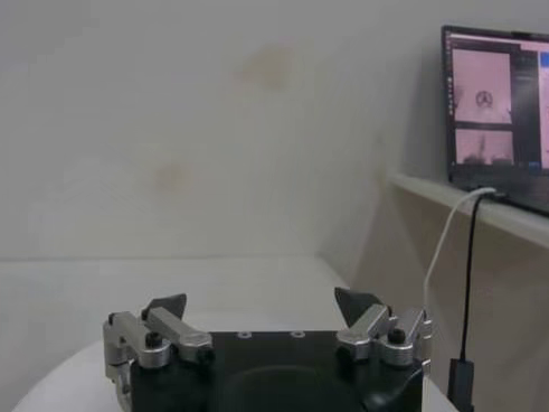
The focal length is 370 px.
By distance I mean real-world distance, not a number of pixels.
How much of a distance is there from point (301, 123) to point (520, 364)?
692mm

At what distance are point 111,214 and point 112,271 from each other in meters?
0.094

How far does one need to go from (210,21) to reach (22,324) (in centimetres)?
48.5

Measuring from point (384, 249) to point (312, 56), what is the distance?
379mm

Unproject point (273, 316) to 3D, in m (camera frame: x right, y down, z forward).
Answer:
(-0.002, 0.144, 0.481)

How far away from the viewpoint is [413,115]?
0.670 metres

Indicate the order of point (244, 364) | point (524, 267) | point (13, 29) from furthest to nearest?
1. point (524, 267)
2. point (13, 29)
3. point (244, 364)

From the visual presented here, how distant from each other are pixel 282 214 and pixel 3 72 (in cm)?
47.8

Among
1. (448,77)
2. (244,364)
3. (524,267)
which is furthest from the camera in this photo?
(524,267)

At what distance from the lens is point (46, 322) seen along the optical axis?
0.422m

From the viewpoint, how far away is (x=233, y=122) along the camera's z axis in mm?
596

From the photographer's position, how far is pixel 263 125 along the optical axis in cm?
60.9

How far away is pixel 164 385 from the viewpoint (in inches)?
5.06

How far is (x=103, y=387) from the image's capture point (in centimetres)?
32.1

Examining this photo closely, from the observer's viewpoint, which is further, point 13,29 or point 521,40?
point 521,40

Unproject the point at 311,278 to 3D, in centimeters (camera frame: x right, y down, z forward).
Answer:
(5.8, 11.6, 59.7)

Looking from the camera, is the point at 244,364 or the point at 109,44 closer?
the point at 244,364

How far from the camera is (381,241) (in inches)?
28.49

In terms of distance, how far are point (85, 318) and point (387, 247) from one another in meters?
0.542

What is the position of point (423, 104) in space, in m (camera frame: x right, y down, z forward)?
(0.259, -0.177, 0.670)

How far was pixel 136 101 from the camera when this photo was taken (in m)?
0.551

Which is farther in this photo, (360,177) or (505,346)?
(505,346)

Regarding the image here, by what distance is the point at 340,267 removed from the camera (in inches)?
28.19
